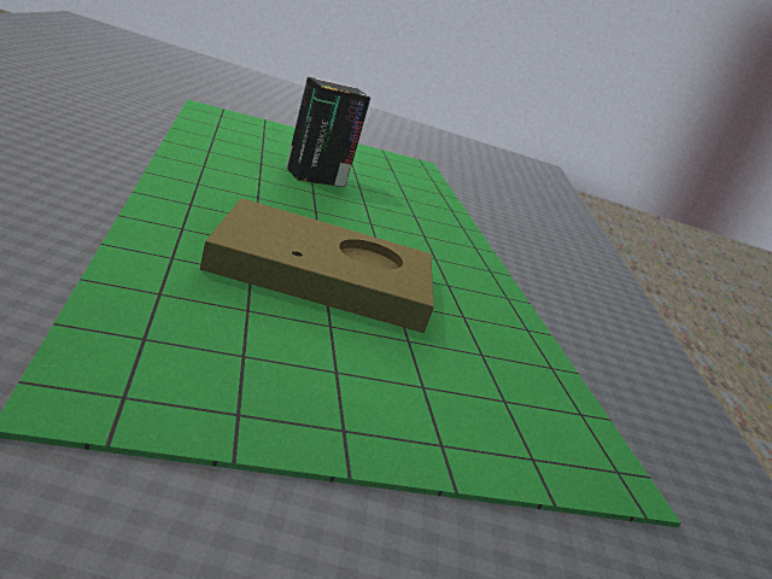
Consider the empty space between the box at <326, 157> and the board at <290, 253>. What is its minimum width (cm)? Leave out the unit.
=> 12.8
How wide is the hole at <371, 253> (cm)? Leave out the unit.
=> 4.1
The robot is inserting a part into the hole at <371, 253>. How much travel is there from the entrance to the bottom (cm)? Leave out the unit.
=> 0.6
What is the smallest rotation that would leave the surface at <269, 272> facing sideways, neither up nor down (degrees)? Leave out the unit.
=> 0
